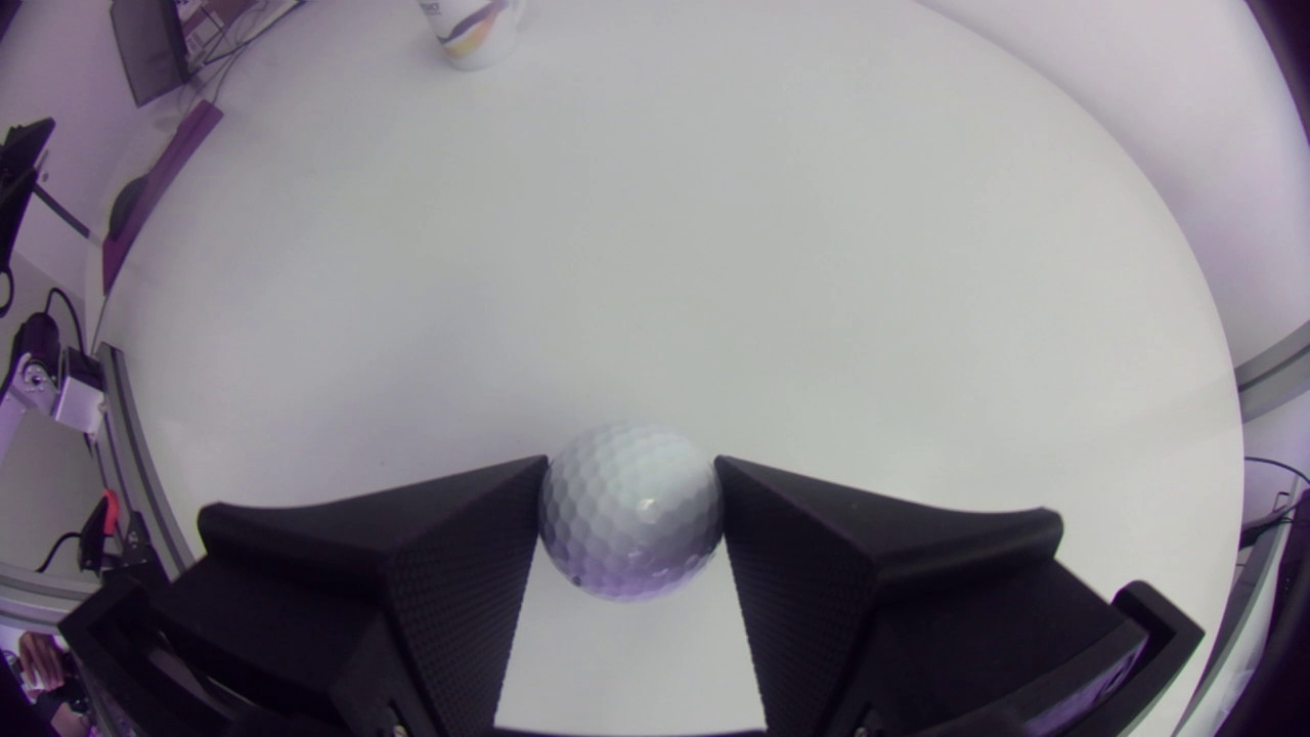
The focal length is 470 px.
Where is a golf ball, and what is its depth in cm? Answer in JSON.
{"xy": [628, 512], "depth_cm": 10.4}
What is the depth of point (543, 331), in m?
0.249
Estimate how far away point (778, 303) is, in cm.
24.3
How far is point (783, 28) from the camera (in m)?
0.341
